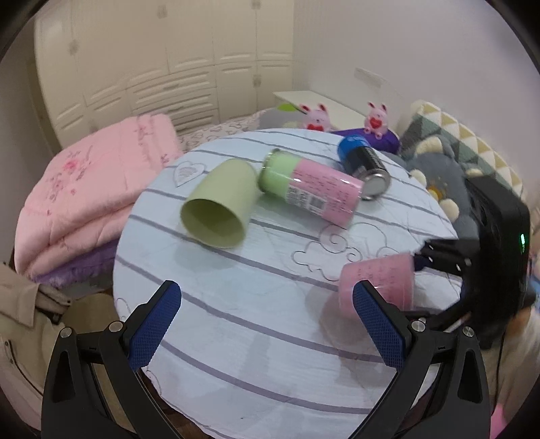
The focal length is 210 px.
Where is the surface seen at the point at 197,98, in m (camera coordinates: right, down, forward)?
(-0.608, -1.110, 1.560)

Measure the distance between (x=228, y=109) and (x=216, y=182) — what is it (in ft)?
6.223

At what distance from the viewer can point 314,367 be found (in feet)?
0.508

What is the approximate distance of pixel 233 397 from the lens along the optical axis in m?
0.135

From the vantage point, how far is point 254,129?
128.4cm

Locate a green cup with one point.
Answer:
[219,203]

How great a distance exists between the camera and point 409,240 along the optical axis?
0.250 metres

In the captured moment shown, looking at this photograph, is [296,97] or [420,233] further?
[296,97]

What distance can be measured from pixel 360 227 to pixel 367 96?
1332 mm

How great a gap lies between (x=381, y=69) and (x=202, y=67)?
1407mm

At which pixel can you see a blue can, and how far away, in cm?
(365, 162), 27.6 cm

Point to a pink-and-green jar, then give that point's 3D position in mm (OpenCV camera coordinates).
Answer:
(314,192), at (58, -35, 242)

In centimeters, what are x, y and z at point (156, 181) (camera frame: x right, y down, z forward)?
(-19.6, -7.4, 33.4)

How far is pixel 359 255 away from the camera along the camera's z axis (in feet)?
0.784

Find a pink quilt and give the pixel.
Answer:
(84, 189)

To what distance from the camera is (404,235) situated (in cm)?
25.6

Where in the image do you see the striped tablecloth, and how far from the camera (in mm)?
(236, 321), 188 mm

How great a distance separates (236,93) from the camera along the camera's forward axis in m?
1.679

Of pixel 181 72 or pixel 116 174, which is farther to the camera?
pixel 181 72

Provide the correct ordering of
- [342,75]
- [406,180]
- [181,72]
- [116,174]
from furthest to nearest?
1. [181,72]
2. [342,75]
3. [116,174]
4. [406,180]

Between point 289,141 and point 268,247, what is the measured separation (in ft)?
0.863

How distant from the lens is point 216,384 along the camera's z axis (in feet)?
0.470
